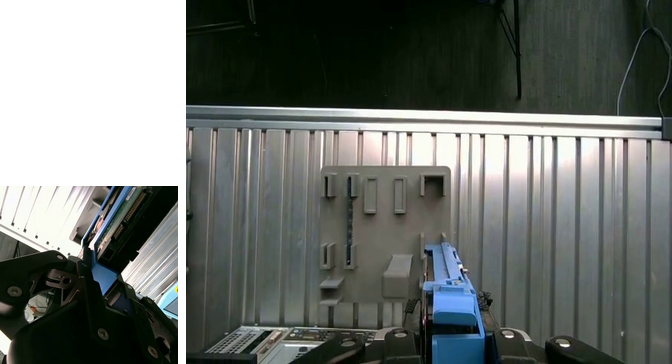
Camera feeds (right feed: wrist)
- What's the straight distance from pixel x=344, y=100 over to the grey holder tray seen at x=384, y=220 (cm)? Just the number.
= 98.0
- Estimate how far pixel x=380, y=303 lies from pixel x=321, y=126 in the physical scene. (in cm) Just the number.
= 30.2
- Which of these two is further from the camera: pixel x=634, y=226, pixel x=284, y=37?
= pixel x=284, y=37
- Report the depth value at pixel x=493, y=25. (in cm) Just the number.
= 131.6
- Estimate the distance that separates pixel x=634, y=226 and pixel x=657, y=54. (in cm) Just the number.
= 126.4
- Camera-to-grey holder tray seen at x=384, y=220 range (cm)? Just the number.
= 47.3
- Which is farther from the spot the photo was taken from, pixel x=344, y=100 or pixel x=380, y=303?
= pixel x=344, y=100
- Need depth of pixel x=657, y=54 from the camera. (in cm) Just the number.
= 132.7
